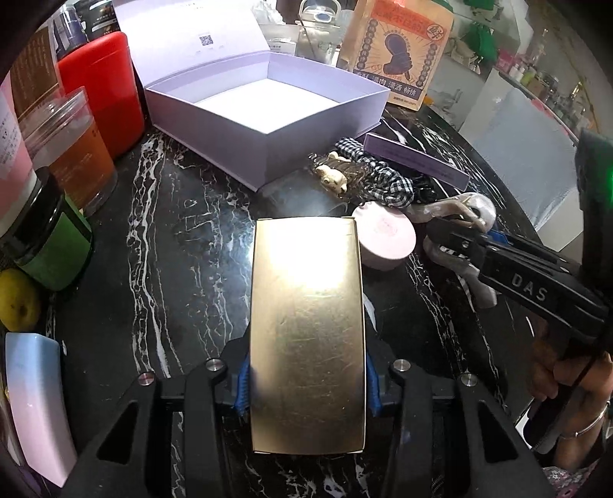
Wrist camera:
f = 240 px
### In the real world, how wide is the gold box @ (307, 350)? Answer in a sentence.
Side to side, the width of the gold box @ (307, 350) is about 4.3 centimeters.

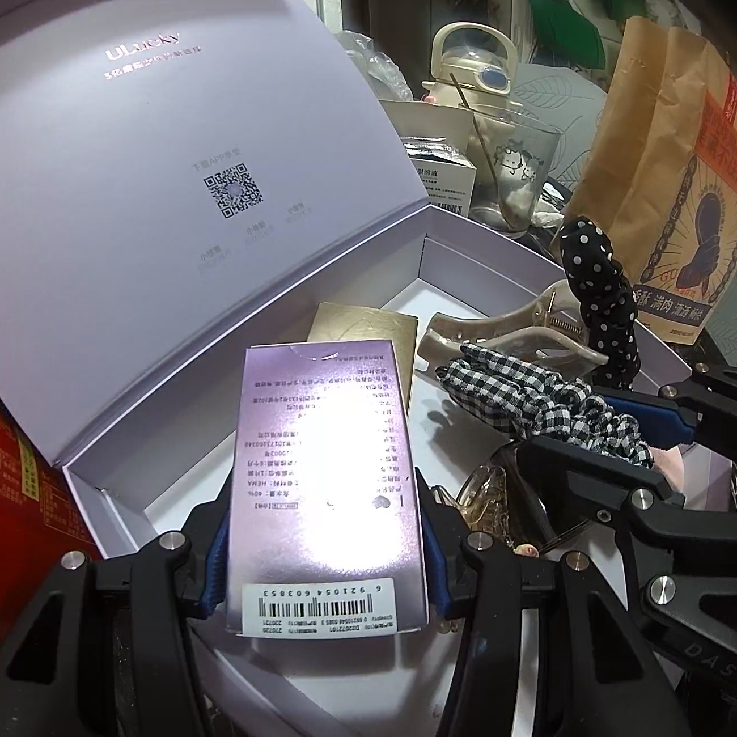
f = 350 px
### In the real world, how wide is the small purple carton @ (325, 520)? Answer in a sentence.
Side to side, the width of the small purple carton @ (325, 520) is about 5.0 centimeters.

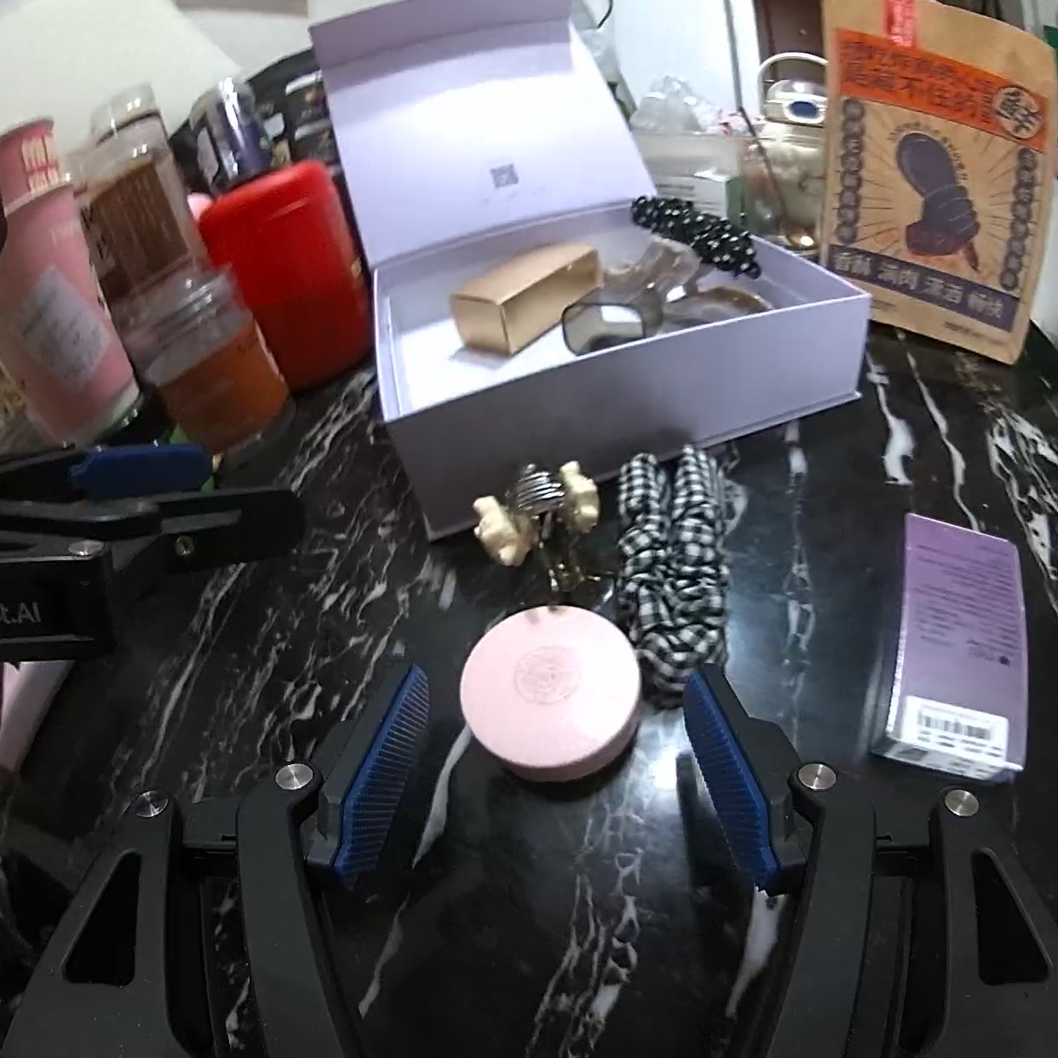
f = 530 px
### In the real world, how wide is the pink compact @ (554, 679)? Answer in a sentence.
Side to side, the width of the pink compact @ (554, 679) is about 4.9 centimeters.

